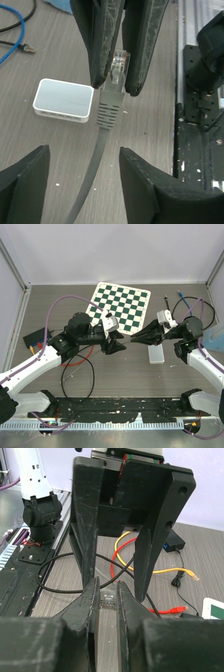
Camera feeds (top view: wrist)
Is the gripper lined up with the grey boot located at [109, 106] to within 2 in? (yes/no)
Yes

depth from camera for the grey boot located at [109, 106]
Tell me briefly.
Approximately 4.9 in.

